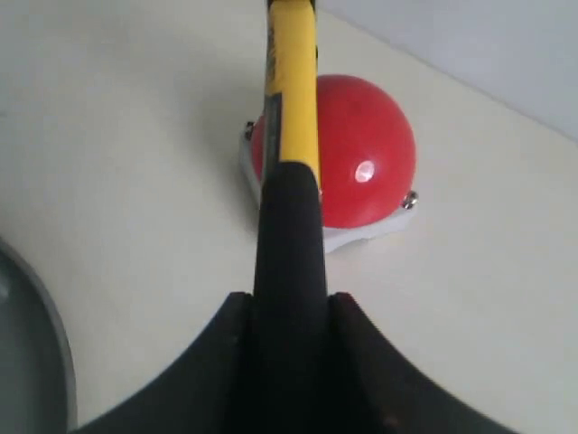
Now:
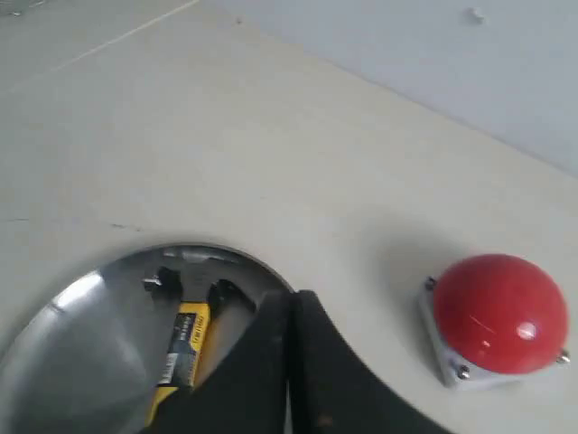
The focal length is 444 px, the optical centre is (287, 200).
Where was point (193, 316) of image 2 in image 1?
out of view
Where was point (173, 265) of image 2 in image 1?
out of view
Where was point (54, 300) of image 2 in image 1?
out of view
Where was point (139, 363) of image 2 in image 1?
out of view
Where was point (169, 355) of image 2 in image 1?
out of view
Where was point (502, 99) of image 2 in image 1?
out of view
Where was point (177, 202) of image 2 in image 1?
out of view
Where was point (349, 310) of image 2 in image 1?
[122, 294]
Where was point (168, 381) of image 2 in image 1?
out of view
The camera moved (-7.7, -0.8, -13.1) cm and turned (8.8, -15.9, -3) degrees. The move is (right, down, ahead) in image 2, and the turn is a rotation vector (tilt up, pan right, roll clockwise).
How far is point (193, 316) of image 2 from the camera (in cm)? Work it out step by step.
Match in image 1: out of view, so can't triangulate
Depth by eye ≈ 37.6 cm
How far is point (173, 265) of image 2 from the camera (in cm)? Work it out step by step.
Match in image 1: out of view, so can't triangulate
Depth by eye ≈ 41.2 cm
